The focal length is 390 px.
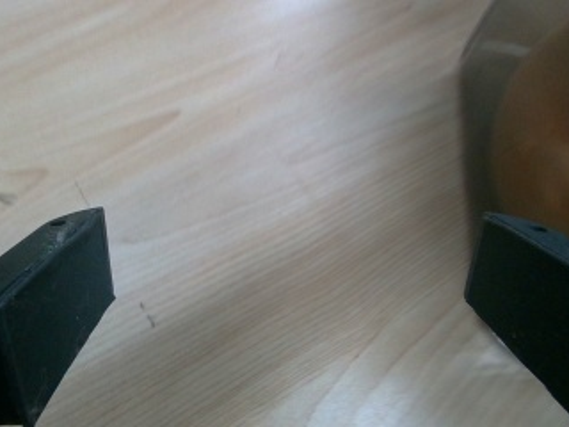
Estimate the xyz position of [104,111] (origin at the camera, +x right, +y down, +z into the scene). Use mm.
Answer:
(-95, -54, 195)

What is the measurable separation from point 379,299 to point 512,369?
6.7cm

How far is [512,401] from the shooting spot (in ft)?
0.585

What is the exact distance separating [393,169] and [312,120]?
5.2 centimetres

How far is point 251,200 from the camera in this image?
0.191m

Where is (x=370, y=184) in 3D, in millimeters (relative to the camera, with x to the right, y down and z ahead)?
(45, -15, 207)

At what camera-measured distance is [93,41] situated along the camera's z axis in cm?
21.0

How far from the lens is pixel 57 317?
7.1 cm

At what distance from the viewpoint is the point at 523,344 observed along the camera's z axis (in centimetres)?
8.4

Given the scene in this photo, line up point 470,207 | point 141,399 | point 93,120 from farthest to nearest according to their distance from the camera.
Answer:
point 470,207, point 93,120, point 141,399

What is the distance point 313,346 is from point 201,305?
5.2cm

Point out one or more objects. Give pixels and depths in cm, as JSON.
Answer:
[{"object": "bin wall", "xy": [477, 130], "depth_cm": 23.4}]

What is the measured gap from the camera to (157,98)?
20.4cm

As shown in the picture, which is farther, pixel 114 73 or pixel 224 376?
pixel 114 73

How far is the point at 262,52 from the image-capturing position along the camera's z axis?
228mm

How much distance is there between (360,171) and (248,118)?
0.218 ft

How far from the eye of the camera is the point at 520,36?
0.898 ft

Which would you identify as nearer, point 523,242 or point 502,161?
point 523,242
